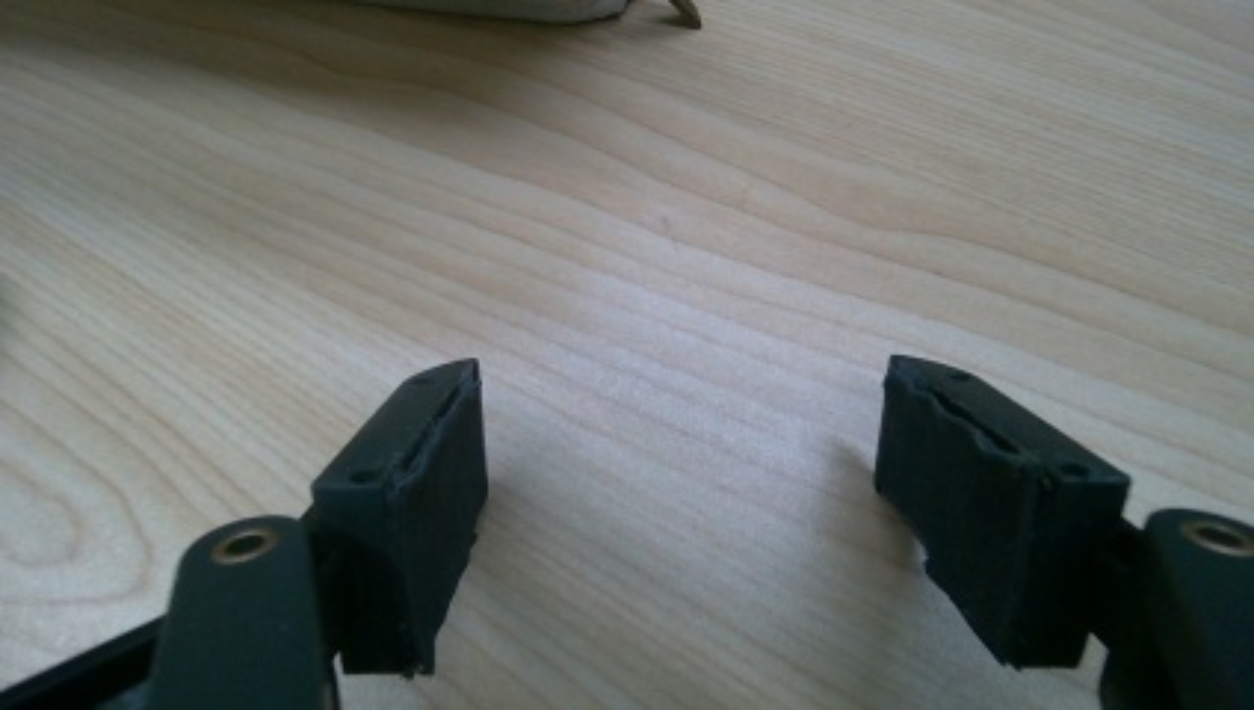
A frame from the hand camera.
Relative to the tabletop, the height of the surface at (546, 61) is 0.0 cm.
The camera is 10.3 cm above the tabletop.
